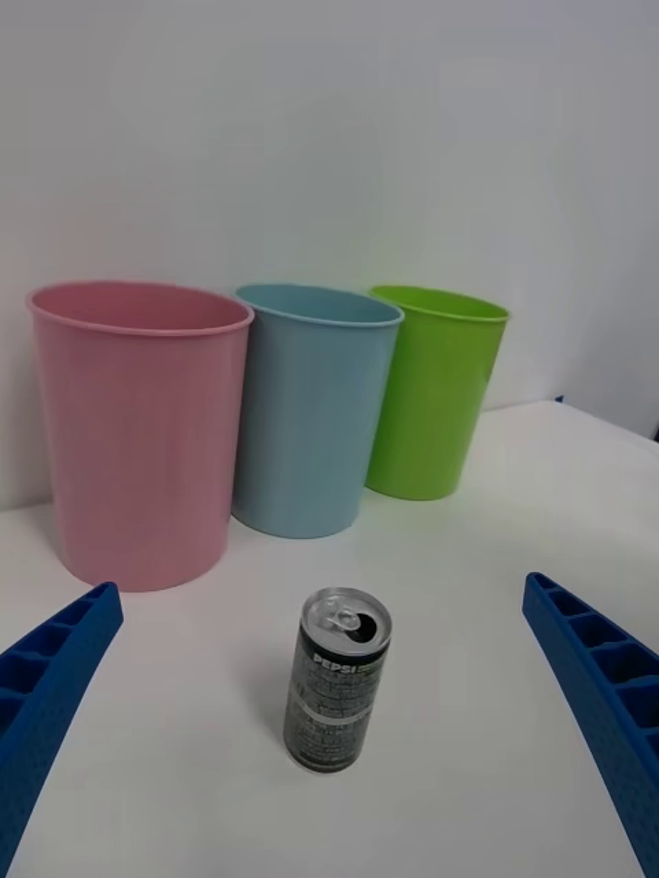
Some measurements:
What would you say the width of the pink bin is in centimeters? 14.3
Which is the closer of the two, the pink bin or the can? can
Taking depth into account, what's the distance between the pink bin at (136, 424) and the can at (338, 681) in centimeters? 21.7
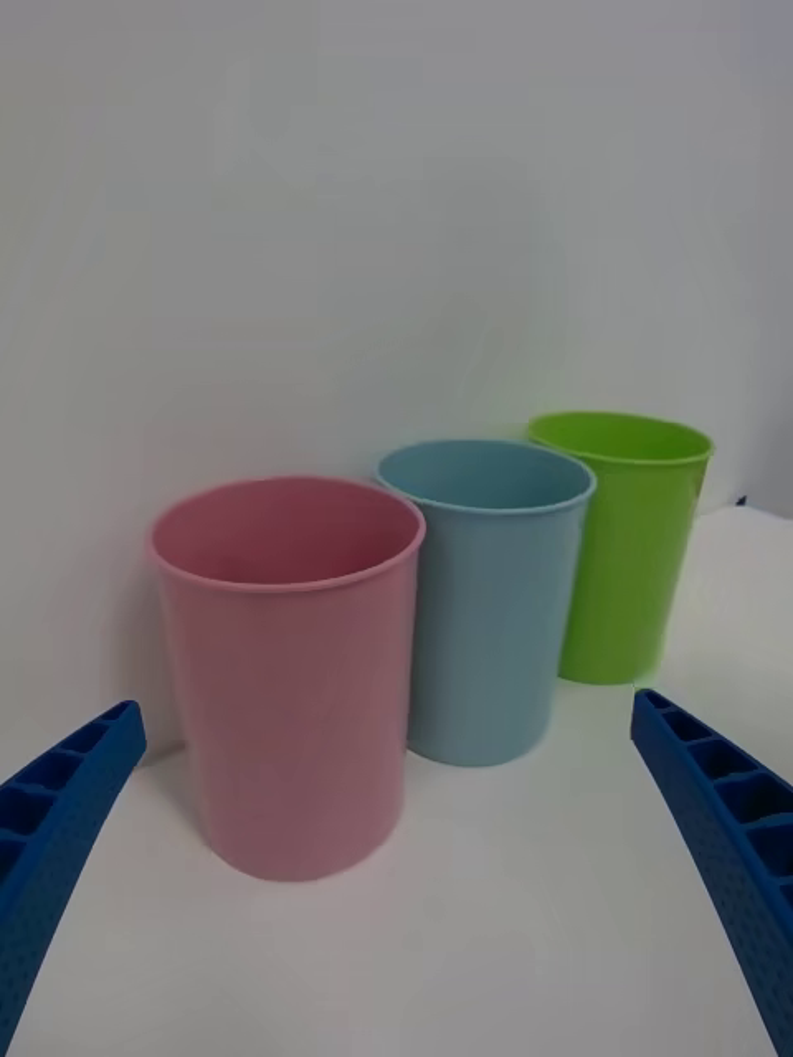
Which is the closer of the two, the pink bin at (289, 676) or the light blue bin at (486, 603)? pink bin
Taking depth into account, what's the distance between the light blue bin at (486, 603) and the pink bin at (289, 676) in centimeters? 15.7
